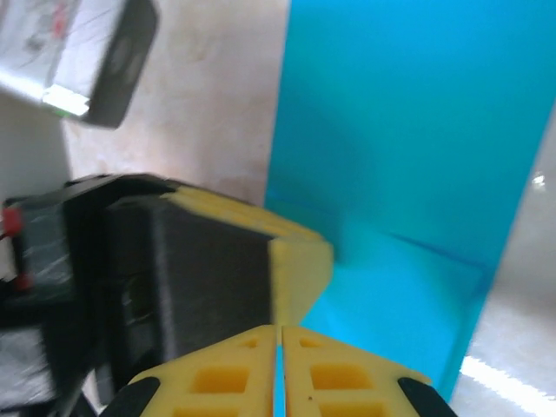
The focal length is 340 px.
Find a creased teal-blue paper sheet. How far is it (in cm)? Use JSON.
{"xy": [415, 102], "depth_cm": 11.0}
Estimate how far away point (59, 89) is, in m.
0.079
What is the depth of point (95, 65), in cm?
8.0
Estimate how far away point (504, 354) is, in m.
0.103
